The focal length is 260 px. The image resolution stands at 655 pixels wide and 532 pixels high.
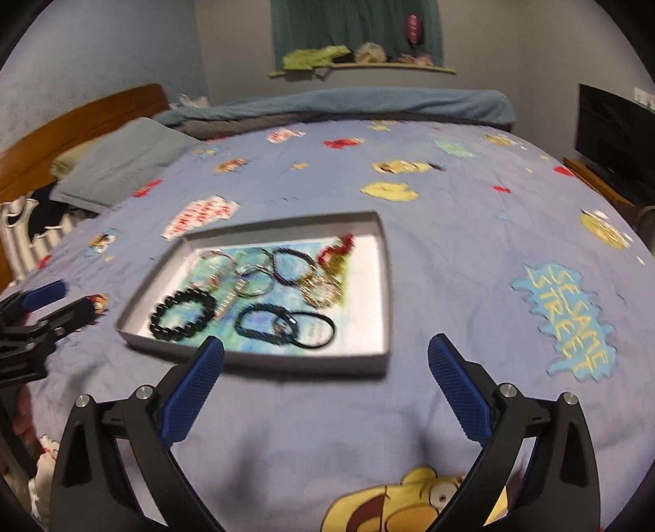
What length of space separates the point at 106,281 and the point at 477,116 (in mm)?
1355

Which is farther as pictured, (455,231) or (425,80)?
(425,80)

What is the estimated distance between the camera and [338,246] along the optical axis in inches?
11.86

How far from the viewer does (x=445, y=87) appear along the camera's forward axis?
162.3 centimetres

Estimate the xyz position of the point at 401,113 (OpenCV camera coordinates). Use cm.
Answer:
(32.2, -65.9, 92.9)

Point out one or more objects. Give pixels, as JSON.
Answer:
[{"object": "dark blue bracelet", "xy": [261, 328]}, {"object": "shallow grey tray", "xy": [387, 287]}, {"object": "black bead bracelet", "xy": [183, 314]}, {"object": "black hair tie", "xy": [314, 328]}]

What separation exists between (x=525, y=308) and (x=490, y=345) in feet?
0.219

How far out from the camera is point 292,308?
0.804 ft

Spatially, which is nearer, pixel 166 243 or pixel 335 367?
pixel 335 367

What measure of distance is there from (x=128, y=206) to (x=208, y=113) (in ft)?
2.546

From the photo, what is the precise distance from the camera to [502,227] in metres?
0.299

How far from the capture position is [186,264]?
337 mm

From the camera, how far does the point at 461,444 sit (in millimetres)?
118

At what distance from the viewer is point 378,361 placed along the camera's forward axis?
0.531 feet

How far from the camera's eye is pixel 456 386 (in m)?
0.079

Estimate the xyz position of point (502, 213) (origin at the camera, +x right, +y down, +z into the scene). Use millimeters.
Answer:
(275, -83, 326)

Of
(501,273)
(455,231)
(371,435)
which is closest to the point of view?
(371,435)

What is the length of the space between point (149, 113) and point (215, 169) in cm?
118.4
